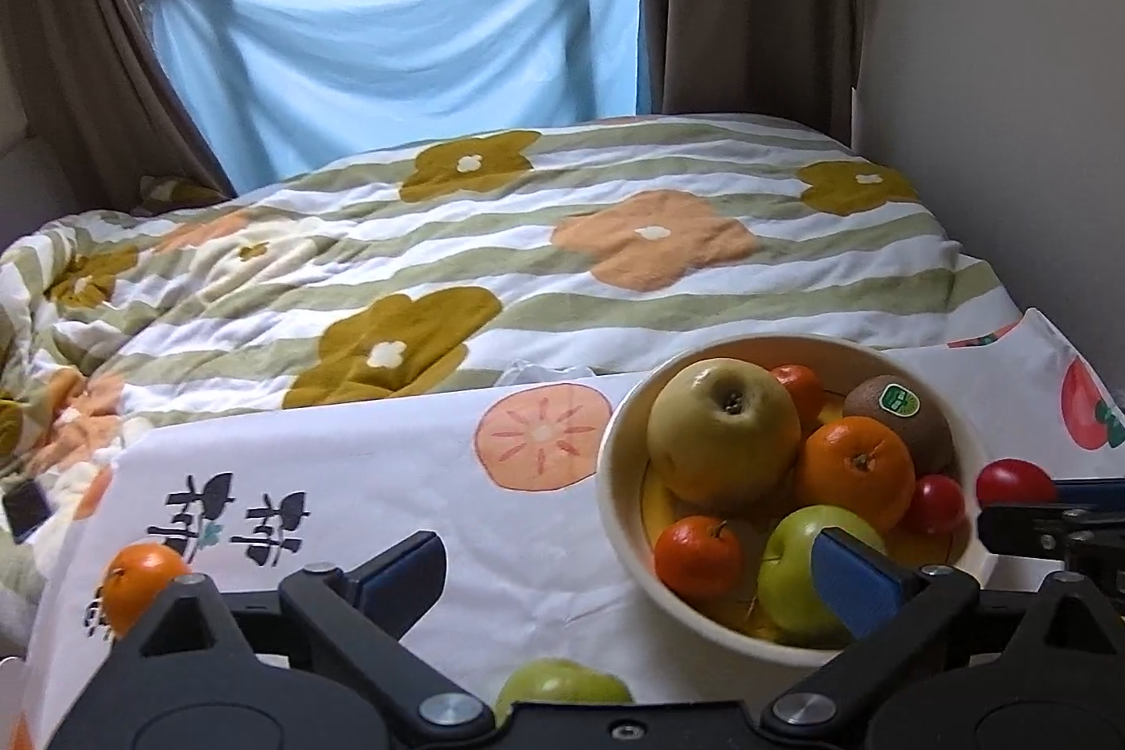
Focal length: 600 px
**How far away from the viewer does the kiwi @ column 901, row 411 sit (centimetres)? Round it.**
28 cm

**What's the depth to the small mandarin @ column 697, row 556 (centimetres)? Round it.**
24 cm

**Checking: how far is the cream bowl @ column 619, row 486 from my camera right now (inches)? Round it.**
11 in

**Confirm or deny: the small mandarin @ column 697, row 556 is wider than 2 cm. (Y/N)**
Y

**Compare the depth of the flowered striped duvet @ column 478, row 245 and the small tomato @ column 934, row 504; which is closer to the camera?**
The small tomato

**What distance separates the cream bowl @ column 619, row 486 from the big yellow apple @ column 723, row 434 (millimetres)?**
57 mm

